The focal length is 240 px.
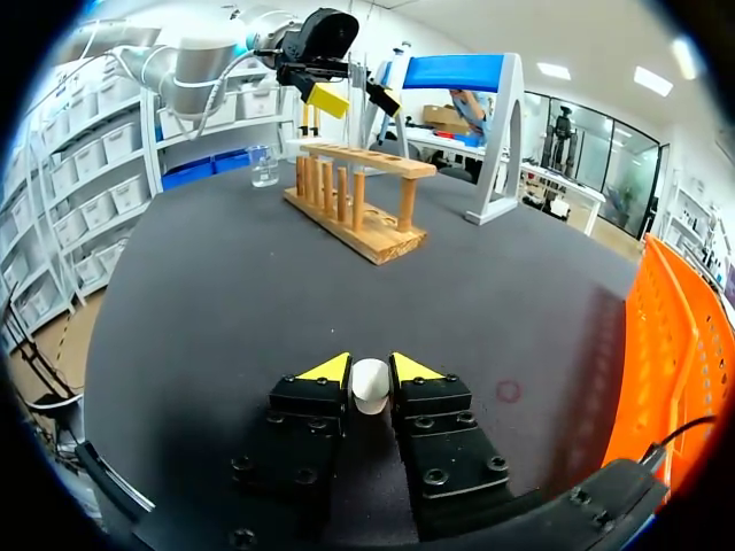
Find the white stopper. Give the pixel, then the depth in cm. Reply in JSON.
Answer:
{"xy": [370, 388], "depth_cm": 9.0}

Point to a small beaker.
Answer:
[263, 164]

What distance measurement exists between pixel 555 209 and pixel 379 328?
319.6 cm

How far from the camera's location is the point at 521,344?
0.470 feet

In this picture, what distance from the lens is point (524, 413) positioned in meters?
0.100

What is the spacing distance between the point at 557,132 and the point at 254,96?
124.67 inches

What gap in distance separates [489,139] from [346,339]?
305 mm

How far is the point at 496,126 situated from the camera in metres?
0.254

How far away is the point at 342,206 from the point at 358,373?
19.3cm

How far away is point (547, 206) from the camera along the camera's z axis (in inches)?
95.36

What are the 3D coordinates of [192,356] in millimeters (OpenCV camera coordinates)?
(-122, 60, 123)

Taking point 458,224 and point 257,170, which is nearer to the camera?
point 458,224

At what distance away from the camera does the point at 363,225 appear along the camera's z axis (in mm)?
257

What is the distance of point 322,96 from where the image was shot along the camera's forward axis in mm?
183

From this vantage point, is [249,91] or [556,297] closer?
[556,297]

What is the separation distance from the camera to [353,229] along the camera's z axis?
0.793 feet

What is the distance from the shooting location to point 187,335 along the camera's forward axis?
0.444 feet

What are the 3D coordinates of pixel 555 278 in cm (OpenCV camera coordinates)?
(20.0, 1.1, 21.0)

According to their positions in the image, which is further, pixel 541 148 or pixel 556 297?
pixel 541 148
